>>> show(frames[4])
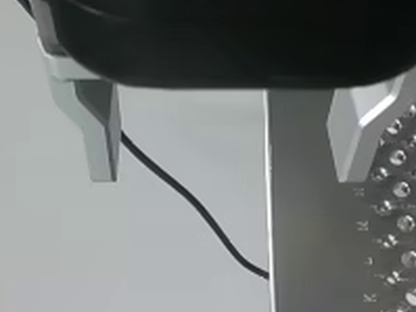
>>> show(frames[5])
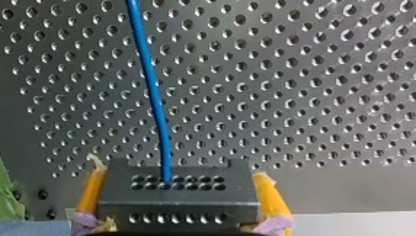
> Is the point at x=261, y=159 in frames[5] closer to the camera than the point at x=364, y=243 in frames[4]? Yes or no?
no
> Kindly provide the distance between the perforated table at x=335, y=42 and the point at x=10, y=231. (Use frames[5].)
around 428 millimeters
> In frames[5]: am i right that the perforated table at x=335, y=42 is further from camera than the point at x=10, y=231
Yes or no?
no
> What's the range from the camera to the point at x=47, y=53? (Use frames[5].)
around 351 millimeters
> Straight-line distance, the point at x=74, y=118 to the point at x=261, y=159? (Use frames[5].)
around 176 millimeters
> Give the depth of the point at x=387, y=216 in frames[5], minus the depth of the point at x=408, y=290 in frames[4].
111 millimeters
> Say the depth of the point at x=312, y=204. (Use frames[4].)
around 370 millimeters
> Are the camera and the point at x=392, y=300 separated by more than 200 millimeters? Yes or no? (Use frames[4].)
yes
